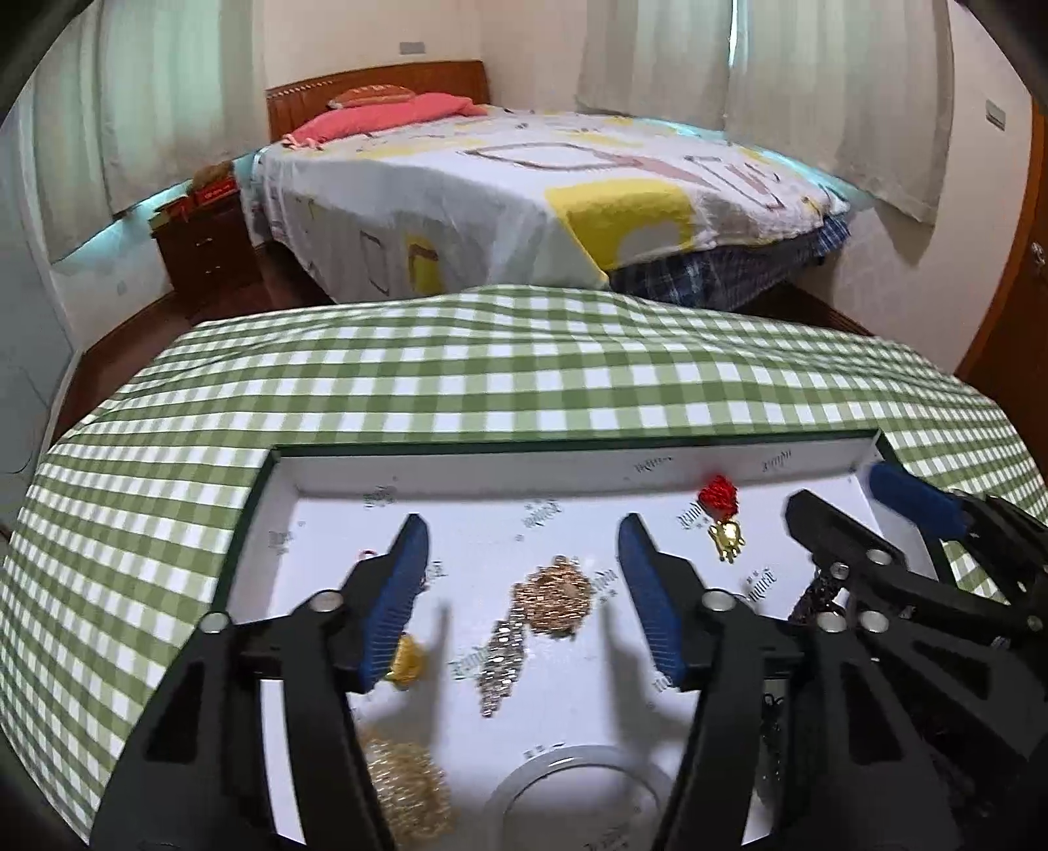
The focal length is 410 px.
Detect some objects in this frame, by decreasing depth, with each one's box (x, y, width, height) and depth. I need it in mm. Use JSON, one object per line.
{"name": "red pillow", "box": [328, 84, 88, 25], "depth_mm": 1350}
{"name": "brown wooden nightstand", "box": [153, 192, 108, 127], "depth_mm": 1285}
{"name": "red pillow", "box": [282, 93, 205, 54], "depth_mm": 1256}
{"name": "bed", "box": [252, 62, 596, 248], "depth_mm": 377}
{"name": "white box", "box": [214, 431, 736, 419], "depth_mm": 179}
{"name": "red and gold pendant", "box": [698, 475, 47, 89], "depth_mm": 175}
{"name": "gold trinket", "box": [709, 519, 36, 45], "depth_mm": 167}
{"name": "gold trinket", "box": [386, 632, 39, 57], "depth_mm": 128}
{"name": "silver bangle", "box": [481, 746, 192, 105], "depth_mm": 100}

